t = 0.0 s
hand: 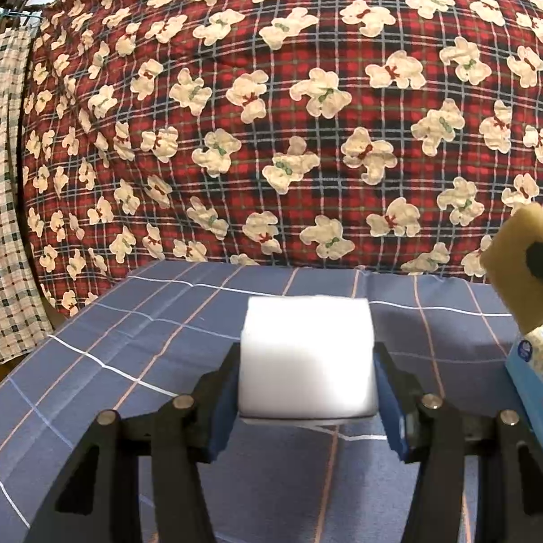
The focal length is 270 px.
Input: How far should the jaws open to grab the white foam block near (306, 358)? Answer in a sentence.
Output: The width of the white foam block near (306, 358) is 0.052 m.
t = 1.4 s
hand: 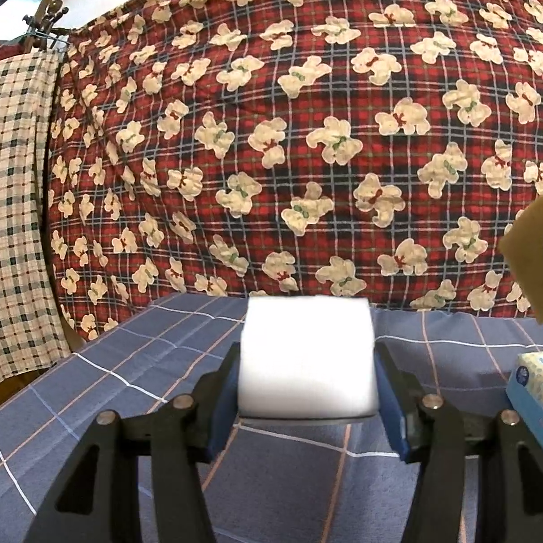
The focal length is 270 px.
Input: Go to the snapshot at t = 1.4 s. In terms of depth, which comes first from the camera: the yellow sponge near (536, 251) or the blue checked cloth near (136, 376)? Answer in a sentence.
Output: Between the yellow sponge near (536, 251) and the blue checked cloth near (136, 376), the one more in the foreground is the yellow sponge.
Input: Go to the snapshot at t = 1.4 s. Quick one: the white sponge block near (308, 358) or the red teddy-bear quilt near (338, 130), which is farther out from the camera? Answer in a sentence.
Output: Between the red teddy-bear quilt near (338, 130) and the white sponge block near (308, 358), the greater distance from the camera belongs to the red teddy-bear quilt.
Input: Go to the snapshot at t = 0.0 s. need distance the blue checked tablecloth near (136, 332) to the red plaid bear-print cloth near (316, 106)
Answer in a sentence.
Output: Measured in 3D, the distance from the blue checked tablecloth near (136, 332) to the red plaid bear-print cloth near (316, 106) is 0.346 m.
